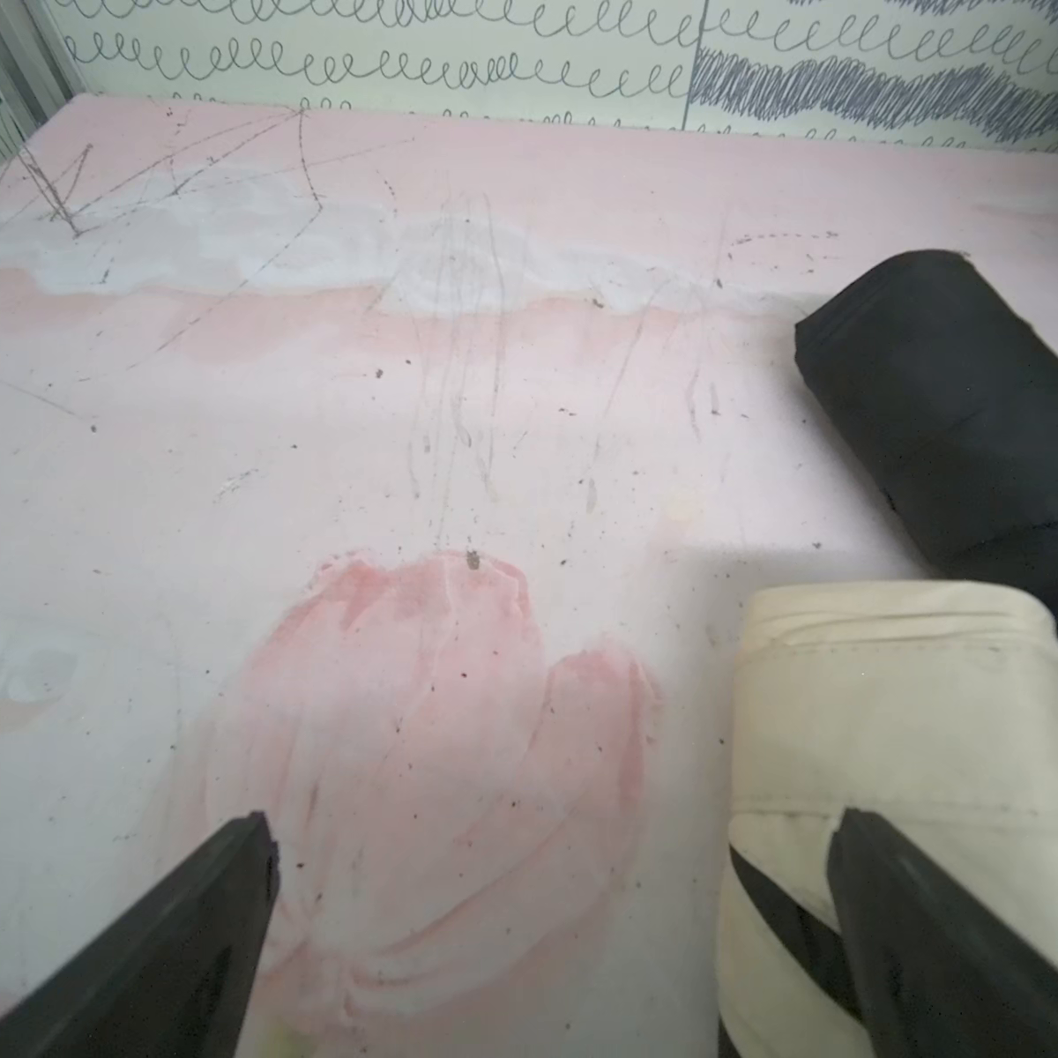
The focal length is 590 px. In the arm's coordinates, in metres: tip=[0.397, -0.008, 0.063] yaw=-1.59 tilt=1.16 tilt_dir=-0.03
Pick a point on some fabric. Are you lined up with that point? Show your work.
Fabric: at (909, 711)
Where the gripper would land if it went straight down: (550, 903)
Gap right in the image ≈ 0.066 m
Gap up in the image ≈ 0.022 m
Image right, in the arm's axes = (cos(yaw), sin(yaw)) = (cos(-1.59), sin(-1.59)) = (-0.019, -1.000)
Image up, in the arm's axes = (-sin(yaw), cos(yaw)) = (1.000, -0.019)
Move = gap right · image right + gap up · image up = 0.066 · (-0.019, -1.000) + 0.022 · (1.000, -0.019) = (0.021, -0.066) m
Goal = tip + move = (0.397, -0.008) + (0.021, -0.066) = (0.418, -0.074) m
Length of the move = √(0.021² + (-0.066)²) = 0.069 m
Lined up (within 0.02 m)? 0.069 ≥ 0.02, so no
